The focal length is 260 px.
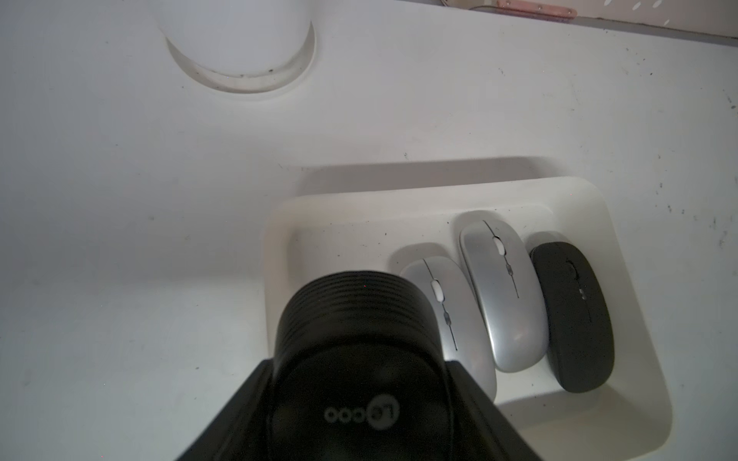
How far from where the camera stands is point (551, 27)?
316 millimetres

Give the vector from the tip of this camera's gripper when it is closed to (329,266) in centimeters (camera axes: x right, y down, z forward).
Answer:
(-2.7, -2.1, 10.6)

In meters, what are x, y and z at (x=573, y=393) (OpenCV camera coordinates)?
(0.172, 0.130, 0.212)

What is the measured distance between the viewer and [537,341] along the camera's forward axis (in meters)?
0.19

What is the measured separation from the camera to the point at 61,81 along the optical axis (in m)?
0.20

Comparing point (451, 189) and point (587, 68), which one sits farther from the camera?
point (587, 68)

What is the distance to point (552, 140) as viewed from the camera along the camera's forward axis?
0.28 meters

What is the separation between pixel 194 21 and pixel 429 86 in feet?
0.66

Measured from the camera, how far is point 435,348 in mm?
77

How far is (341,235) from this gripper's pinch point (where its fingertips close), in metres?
0.12

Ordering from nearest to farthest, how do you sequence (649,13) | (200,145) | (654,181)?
1. (200,145)
2. (654,181)
3. (649,13)

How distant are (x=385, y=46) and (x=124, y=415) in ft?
1.14

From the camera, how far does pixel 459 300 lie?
189 millimetres

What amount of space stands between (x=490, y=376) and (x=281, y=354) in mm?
168

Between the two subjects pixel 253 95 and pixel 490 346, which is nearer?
pixel 490 346

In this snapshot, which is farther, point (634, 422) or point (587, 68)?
point (587, 68)

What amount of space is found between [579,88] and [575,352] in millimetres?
274

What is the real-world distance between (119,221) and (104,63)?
0.426ft

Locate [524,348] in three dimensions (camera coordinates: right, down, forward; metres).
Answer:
(0.118, 0.085, 0.191)

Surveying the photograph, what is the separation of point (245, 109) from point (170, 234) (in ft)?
0.37

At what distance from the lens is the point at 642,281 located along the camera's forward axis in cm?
25.3

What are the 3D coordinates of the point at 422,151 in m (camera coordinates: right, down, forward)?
(0.054, -0.065, 0.244)

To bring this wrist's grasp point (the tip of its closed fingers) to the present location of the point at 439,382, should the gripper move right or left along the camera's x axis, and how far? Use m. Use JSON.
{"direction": "right", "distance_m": 0.021}

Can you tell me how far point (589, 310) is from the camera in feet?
0.67

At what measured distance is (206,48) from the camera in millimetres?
175

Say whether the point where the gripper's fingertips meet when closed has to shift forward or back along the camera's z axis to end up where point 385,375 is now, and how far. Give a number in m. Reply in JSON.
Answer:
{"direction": "back", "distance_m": 0.026}

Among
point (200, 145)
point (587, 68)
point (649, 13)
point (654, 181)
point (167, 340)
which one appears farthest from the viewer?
point (649, 13)
